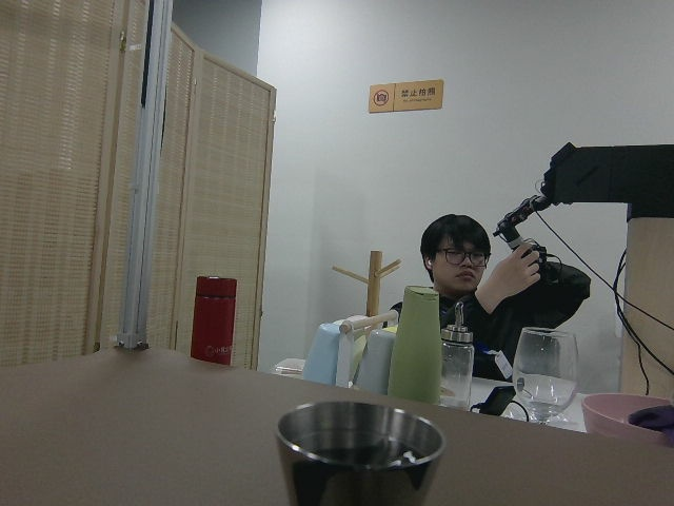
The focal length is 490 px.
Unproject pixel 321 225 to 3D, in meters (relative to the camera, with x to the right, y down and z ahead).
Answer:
(-0.089, -0.173, 2.766)

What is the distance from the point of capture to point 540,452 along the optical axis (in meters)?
0.44

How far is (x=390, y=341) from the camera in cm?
69.5

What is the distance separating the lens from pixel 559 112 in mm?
2306

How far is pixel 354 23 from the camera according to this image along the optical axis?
2753mm

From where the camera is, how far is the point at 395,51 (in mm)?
2645

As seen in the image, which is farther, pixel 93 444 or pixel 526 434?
pixel 526 434

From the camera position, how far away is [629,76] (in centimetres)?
219.6

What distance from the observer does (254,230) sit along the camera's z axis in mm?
1952

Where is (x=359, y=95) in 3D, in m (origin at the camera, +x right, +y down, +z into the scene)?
(0.122, -0.888, 2.714)

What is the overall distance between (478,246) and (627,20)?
1.64m

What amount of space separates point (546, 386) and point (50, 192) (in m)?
1.13

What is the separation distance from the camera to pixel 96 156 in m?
1.24

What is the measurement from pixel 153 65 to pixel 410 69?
6.838 ft

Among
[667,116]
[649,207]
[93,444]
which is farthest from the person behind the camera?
[667,116]

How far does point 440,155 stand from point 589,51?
0.81 meters

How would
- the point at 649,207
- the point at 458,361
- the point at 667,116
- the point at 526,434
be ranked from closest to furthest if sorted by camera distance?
the point at 526,434 → the point at 458,361 → the point at 649,207 → the point at 667,116

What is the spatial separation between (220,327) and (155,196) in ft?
0.76

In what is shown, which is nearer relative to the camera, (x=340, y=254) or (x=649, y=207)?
(x=649, y=207)

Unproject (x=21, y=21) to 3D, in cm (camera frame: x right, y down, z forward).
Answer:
(-70.8, -52.4, 108.8)

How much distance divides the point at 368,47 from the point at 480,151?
2.864 ft

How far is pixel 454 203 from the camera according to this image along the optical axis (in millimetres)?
2480

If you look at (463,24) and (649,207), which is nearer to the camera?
(649,207)
